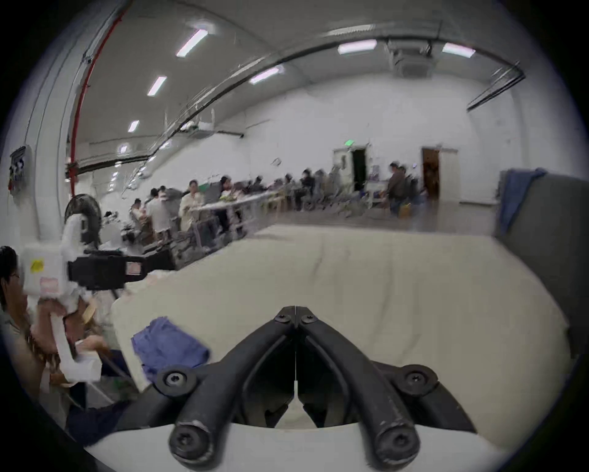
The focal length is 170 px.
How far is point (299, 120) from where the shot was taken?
6.605 meters

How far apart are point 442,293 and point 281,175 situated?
8.135 m

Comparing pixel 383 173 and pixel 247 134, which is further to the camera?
pixel 247 134

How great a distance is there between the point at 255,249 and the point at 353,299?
730mm

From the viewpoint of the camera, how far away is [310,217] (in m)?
4.319

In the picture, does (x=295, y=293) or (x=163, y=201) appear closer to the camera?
(x=295, y=293)

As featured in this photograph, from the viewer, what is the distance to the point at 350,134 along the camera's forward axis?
5.916m

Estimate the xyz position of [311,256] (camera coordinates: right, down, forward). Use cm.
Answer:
(9.0, 10.7, 90.6)

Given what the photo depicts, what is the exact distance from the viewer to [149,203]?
2.396 m

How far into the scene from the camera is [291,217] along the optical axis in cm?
456.3

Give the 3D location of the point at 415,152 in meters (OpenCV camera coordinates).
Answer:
(4.484, -3.093, 4.964)

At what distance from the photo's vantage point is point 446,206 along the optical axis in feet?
14.194

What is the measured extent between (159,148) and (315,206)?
8312 mm

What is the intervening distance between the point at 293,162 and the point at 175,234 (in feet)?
20.664

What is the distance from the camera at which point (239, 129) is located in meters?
8.108

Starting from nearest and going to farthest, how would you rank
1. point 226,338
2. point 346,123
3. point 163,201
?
point 226,338 → point 163,201 → point 346,123

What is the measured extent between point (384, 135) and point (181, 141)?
31.015 ft

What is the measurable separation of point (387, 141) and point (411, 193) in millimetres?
3228

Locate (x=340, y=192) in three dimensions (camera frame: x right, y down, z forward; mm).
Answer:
(1057, -1012, 3846)

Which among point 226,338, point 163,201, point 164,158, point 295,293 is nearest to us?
point 226,338

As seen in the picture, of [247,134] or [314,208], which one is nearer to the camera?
[314,208]

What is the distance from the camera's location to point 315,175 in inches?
186.90

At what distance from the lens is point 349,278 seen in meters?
0.669
